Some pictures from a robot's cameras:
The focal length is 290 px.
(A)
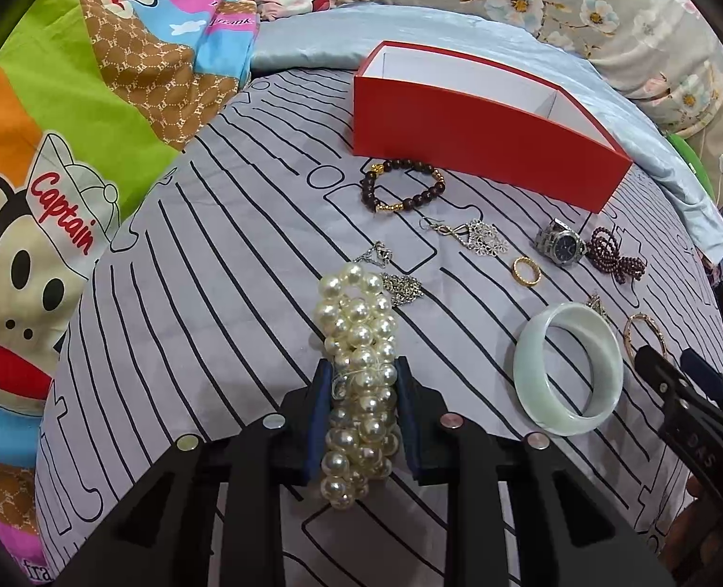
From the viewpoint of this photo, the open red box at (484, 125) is 163mm away.
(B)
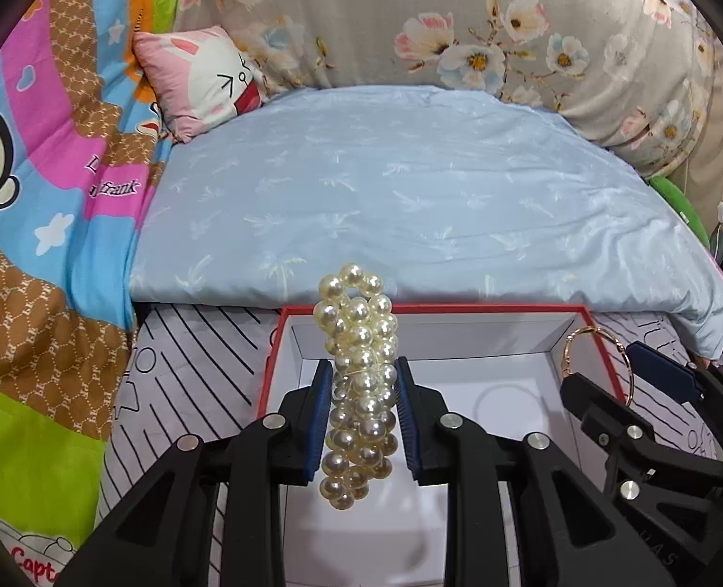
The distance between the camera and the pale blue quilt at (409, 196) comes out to 332mm.
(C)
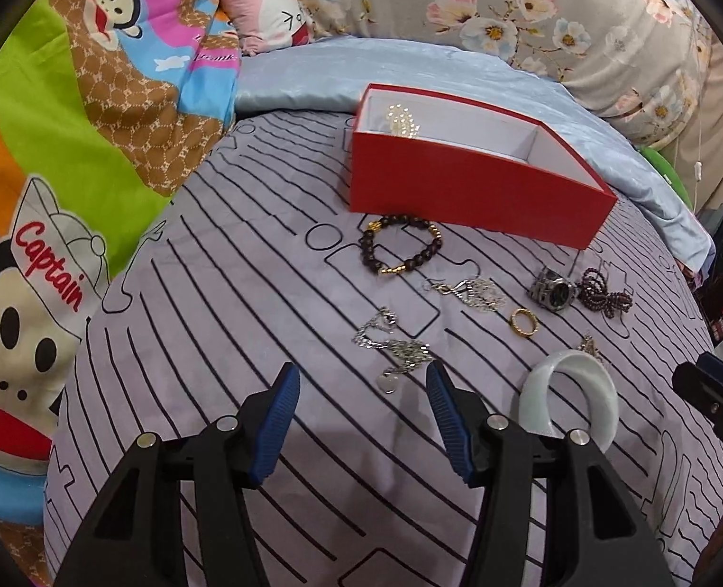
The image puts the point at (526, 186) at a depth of 179mm.
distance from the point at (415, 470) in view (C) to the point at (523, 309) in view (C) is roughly 124mm
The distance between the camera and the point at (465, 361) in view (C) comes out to 152mm.
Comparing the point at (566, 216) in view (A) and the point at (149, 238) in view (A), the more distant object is the point at (566, 216) in view (A).
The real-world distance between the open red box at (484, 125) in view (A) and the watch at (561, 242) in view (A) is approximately 94mm.
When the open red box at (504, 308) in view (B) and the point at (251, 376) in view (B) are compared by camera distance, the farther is the point at (251, 376) in view (B).
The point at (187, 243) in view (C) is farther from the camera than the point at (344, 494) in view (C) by 75mm.
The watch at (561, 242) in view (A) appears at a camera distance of 157mm.
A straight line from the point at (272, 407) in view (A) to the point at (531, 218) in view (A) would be 207mm long.
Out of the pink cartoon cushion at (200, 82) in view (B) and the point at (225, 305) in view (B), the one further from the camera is the pink cartoon cushion at (200, 82) in view (B).
